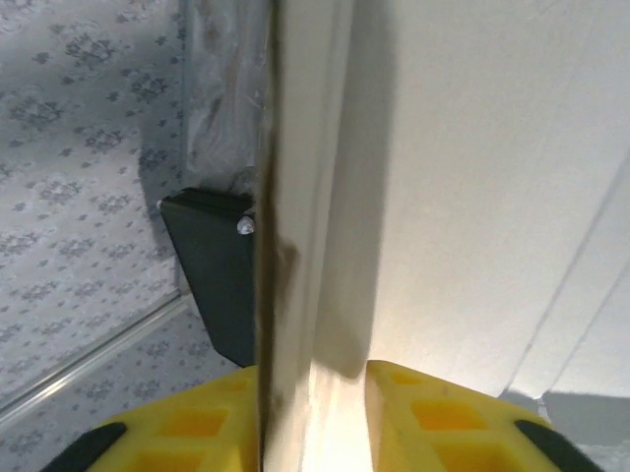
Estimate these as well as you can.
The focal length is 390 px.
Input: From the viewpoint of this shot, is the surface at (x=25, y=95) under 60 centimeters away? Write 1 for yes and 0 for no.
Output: 1
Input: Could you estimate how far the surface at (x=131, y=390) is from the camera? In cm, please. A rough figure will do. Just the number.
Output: 76
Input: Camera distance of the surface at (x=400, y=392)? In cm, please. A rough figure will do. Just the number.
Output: 7
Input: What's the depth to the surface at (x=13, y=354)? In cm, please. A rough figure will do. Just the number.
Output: 62
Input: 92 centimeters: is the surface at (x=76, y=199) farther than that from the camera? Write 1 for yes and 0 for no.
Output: 0
